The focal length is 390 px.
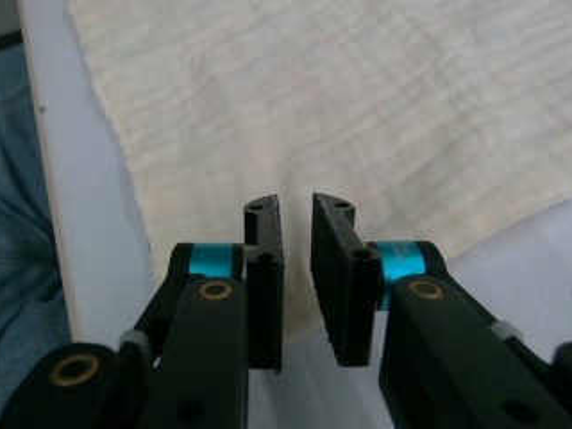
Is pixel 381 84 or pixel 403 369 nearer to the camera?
pixel 403 369

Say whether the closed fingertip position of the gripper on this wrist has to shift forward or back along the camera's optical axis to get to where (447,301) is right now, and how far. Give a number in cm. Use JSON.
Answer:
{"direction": "back", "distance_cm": 4.5}

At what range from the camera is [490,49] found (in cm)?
15.7

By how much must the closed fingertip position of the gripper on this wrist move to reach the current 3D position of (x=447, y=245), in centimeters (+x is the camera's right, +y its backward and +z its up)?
(4.9, -0.8, -0.3)

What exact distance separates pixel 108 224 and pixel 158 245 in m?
0.022

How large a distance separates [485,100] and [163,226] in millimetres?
123

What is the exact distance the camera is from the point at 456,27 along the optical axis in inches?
6.46

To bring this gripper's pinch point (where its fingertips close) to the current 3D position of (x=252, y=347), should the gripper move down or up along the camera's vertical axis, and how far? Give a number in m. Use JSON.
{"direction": "down", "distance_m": 0.020}

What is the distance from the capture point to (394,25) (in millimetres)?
168

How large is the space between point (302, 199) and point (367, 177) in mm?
23

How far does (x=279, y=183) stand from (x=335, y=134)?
28 mm

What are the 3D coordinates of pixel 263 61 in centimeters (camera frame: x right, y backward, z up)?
(-1.0, -16.5, 6.5)

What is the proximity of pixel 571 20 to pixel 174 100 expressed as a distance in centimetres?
16.0

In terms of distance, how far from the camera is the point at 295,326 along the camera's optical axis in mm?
113

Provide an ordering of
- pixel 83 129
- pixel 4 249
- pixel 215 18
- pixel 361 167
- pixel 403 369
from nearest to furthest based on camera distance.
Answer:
pixel 403 369 → pixel 361 167 → pixel 83 129 → pixel 215 18 → pixel 4 249

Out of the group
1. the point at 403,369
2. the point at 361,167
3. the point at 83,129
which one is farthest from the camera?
the point at 83,129

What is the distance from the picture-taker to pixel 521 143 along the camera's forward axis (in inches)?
5.33

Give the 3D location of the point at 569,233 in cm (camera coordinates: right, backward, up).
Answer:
(8.2, -12.0, -0.5)

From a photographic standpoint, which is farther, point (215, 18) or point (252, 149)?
point (215, 18)

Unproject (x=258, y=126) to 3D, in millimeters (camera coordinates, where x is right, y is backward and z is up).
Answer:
(-11, -149, 34)

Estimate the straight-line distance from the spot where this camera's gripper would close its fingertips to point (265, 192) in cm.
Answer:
2.7

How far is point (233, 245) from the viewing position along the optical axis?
8.6 cm

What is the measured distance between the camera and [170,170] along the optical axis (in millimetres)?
143

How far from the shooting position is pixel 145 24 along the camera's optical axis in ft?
0.611

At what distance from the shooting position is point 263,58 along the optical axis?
0.166 metres

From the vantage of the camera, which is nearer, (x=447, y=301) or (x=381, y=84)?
(x=447, y=301)

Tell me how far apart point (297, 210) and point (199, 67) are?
8.5cm
